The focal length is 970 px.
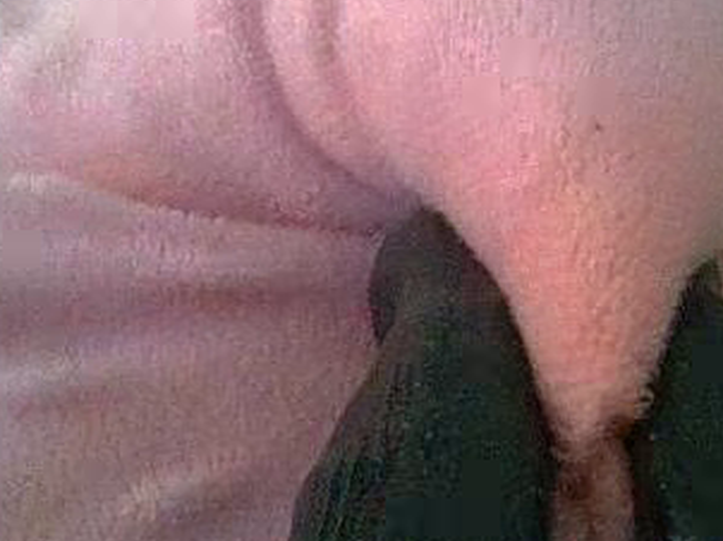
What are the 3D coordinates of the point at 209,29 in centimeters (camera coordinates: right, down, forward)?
(-1.7, -2.7, 10.9)

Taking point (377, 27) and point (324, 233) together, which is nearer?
point (377, 27)

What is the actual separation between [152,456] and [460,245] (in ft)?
0.12

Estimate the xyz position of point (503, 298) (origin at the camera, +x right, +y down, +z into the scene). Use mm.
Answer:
(11, 2, 74)

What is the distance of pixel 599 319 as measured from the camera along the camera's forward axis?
0.223 feet

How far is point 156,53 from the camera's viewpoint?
11.4 cm

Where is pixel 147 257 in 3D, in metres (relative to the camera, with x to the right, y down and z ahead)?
(-0.024, -0.002, 0.113)

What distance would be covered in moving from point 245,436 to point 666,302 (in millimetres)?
45

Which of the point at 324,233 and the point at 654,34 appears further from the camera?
the point at 324,233

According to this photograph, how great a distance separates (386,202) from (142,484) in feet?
0.12

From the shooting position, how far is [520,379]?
6.8 cm

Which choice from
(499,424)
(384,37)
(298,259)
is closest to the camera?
(499,424)

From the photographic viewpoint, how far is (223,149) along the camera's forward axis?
10.9cm

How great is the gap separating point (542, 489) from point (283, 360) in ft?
0.15

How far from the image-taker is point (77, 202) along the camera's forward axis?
0.388 ft

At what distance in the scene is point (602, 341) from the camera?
0.222 ft

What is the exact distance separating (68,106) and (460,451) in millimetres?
79

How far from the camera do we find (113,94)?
117mm

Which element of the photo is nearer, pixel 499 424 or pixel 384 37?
pixel 499 424

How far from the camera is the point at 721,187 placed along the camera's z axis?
0.07 meters

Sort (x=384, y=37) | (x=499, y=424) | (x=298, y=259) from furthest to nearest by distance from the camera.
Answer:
(x=298, y=259) > (x=384, y=37) > (x=499, y=424)

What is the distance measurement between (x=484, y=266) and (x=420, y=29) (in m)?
0.02

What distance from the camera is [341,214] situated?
108mm
